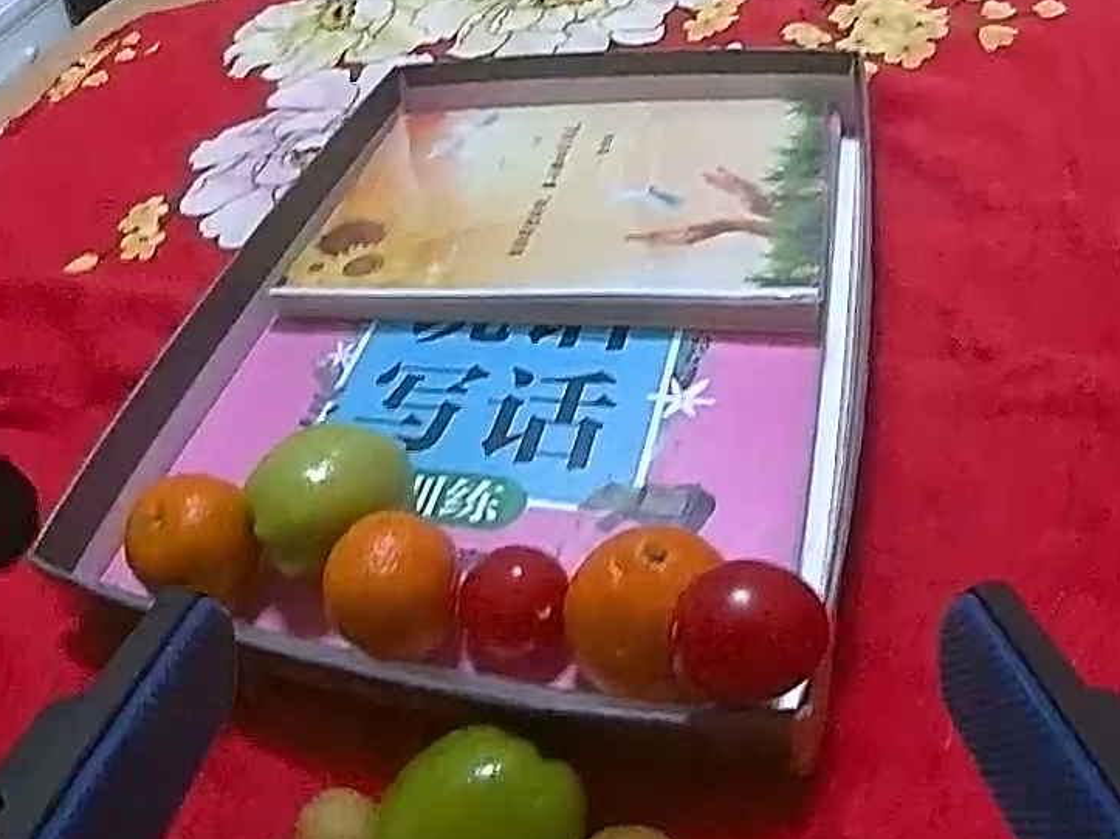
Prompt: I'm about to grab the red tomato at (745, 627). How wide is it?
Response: around 3.0 cm

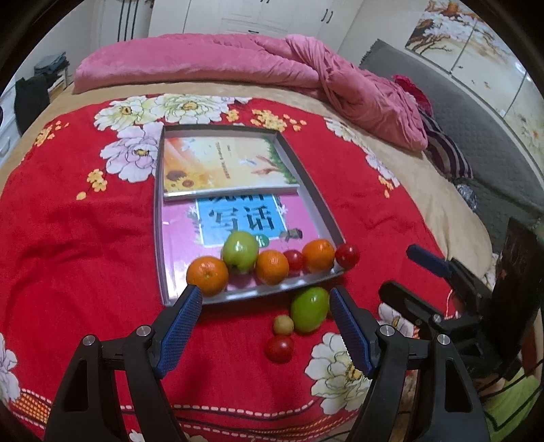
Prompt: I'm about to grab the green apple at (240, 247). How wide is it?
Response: around 3.6 cm

